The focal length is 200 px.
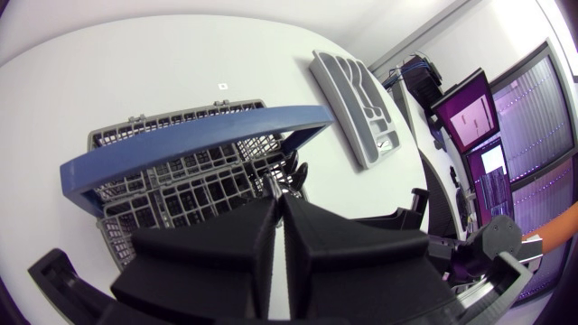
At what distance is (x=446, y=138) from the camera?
1.396 metres

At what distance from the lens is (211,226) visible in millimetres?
57

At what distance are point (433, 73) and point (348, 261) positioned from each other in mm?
1481

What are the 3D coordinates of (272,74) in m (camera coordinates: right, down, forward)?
(-0.020, -0.177, 0.477)

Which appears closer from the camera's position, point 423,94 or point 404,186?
point 404,186

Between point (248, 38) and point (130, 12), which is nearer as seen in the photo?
point (130, 12)

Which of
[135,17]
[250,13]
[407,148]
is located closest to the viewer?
[135,17]

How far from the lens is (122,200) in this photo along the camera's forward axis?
0.133 meters

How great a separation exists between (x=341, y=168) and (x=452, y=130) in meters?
1.193

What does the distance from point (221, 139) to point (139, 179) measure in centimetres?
11.1

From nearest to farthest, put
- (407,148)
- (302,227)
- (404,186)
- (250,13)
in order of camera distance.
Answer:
(302,227)
(250,13)
(404,186)
(407,148)

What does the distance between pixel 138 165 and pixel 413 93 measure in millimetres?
1478

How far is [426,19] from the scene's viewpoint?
913mm

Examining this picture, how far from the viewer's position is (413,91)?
1125 millimetres

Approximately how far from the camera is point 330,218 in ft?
0.223

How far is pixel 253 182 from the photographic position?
8.36 inches

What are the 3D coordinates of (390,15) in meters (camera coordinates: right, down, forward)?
(0.582, -0.694, 0.801)

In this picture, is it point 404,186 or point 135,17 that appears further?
point 404,186

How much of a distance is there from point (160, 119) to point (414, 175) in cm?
85.1

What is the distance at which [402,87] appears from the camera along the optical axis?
113.2 centimetres

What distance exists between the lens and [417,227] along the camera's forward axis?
184 mm

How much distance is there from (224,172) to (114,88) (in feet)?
0.917

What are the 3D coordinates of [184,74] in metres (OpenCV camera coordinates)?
(-0.187, -0.142, 0.351)
